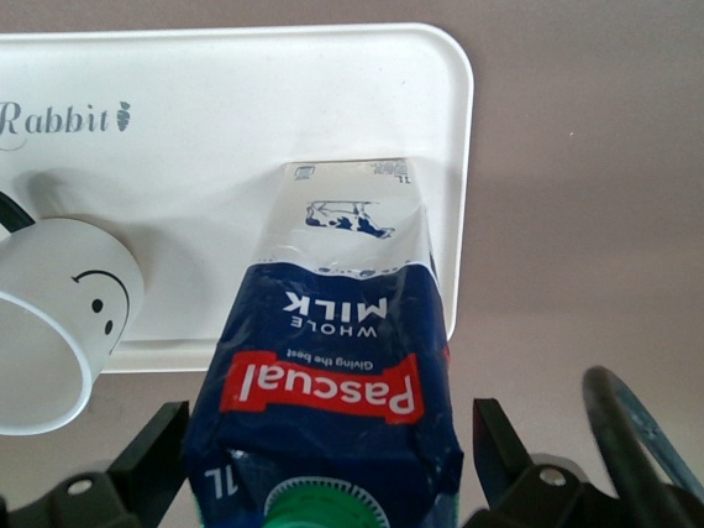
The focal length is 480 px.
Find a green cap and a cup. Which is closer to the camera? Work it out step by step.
Green cap: at (304, 506), depth ~ 10.7 cm
Cup: at (54, 293), depth ~ 23.4 cm
Compare the depths: 10.7 < 23.4
Answer: green cap
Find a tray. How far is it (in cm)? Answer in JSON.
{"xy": [156, 137], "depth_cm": 27.3}
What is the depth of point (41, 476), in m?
0.399
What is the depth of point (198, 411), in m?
0.124
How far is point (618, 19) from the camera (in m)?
0.254
